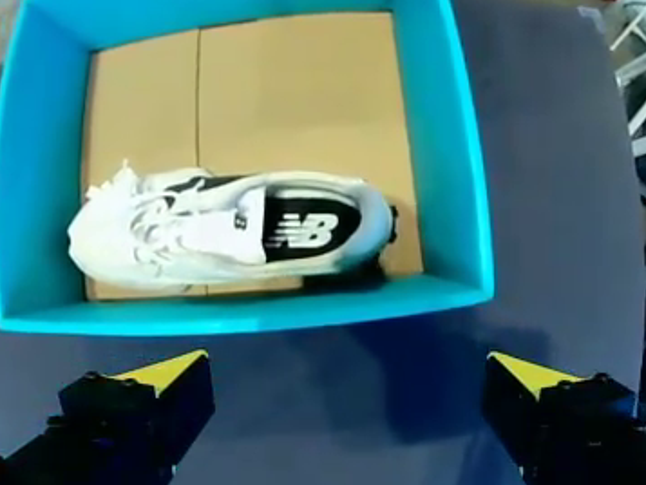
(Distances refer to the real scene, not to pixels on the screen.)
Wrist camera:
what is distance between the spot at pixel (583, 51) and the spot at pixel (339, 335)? approximately 47.1cm
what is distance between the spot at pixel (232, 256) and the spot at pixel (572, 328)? approximately 37.5cm
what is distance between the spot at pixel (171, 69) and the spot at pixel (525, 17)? approximately 43.2cm
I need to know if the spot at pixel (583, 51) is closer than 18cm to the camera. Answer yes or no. no
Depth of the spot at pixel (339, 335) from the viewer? approximately 35.9cm
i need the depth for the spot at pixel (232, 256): approximately 25.3cm
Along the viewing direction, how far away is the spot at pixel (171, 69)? approximately 35.6cm
